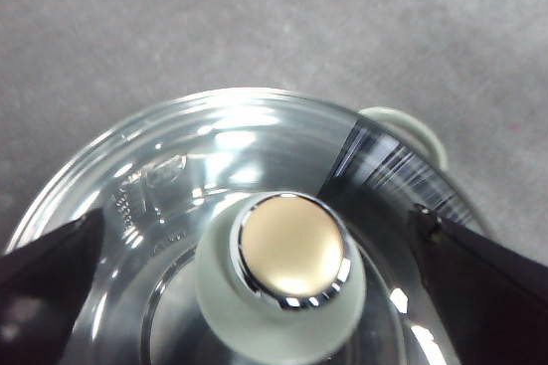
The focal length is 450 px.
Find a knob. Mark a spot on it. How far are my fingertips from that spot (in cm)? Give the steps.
Where the fingertips would meet: at (257, 220), depth ≈ 13.3 cm
Knob: at (292, 249), depth ≈ 17.1 cm
Ahead = object depth − fingertip depth = 17.1 − 13.3 = 3.8 cm
Right of the fingertips ≈ 1.3 cm
Down from the fingertips ≈ 1.8 cm
Total distance = √(ahead² + right² + down²) = √(3.8² + 1.3² + 1.8²) = 4.4 cm
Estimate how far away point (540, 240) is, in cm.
40.2
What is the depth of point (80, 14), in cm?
51.1
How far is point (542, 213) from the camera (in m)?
0.420
